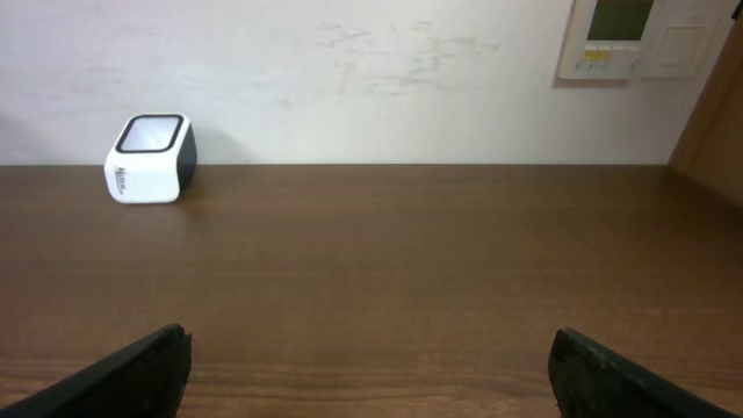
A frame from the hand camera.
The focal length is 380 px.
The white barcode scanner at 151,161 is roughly 116 mm across.
